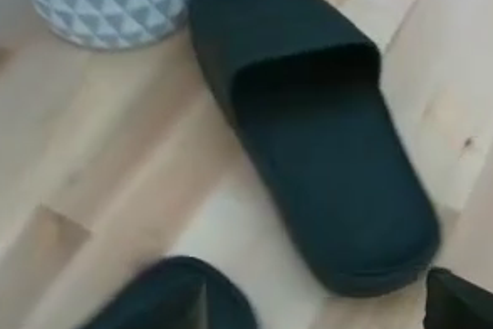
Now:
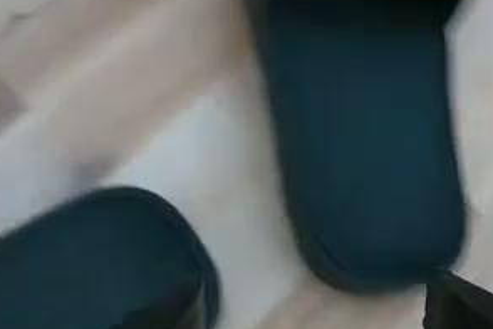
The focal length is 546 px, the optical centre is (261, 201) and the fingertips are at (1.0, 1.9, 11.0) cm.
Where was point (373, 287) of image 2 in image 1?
[383, 284]
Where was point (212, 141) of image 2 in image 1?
[228, 219]
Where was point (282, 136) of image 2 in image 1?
[278, 198]
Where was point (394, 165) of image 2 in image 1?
[366, 191]
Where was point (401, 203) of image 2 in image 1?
[379, 216]
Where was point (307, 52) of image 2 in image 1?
[278, 133]
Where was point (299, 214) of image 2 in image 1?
[307, 251]
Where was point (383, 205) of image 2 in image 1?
[365, 221]
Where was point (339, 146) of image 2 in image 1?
[320, 190]
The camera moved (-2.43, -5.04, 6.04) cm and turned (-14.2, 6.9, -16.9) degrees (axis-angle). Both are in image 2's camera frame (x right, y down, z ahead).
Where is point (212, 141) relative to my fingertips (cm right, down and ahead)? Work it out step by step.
In image 1: (228, 219)
Lens distortion: small
With the camera's turn undone = (228, 219) rotated by (14.2, -6.9, 16.9) degrees = (177, 62)
Disparity in y = 62 - 141 = -79 px
Pixels from centre = 62 - 201 = -139 px
Depth = (focal length * move down - pixels from centre * move ahead) / disparity = (546 * (-5.04) - (-139) * 6.04) / (-79) = (-2751.84 - (-839.56)) / (-79) = -1912.28 / (-79) = 24.2 cm
Right of the camera = (x - centre x) * depth / focal length = (212 - 261) * 24.2 / 546 = -2.2 cm
Down from the camera = (y - centre y) * depth / focal length = (141 - 201) * 24.2 / 546 = -2.7 cm
From the fingertips = (right, down, depth) - fingertips = (-2.2, -2.7, 24.2) - (1.0, 1.9, 11.0) = (-3.2, -4.6, 13.2) cm
Between the fingers? no
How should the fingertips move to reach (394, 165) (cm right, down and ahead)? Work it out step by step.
In image 1: (366, 191)
Lens distortion: small
With the camera's turn undone = (366, 191) rotated by (14.2, -6.9, 16.9) degrees = (320, 78)
Disparity in y = 78 - 165 = -87 px
Pixels from centre = 78 - 201 = -123 px
Depth = (focal length * move down - pixels from centre * move ahead) / disparity = (546 * (-5.04) - (-123) * 6.04) / (-87) = (-2751.84 - (-742.92)) / (-87) = -2008.92 / (-87) = 23.1 cm
Right of the camera = (x - centre x) * depth / focal length = (394 - 261) * 23.1 / 546 = 5.6 cm
Down from the camera = (y - centre y) * depth / focal length = (165 - 201) * 23.1 / 546 = -1.5 cm
From the fingertips = (right, down, depth) - fingertips = (5.6, -1.5, 23.1) - (1.0, 1.9, 11.0) = (4.6, -3.4, 12.1) cm
Between the fingers? no
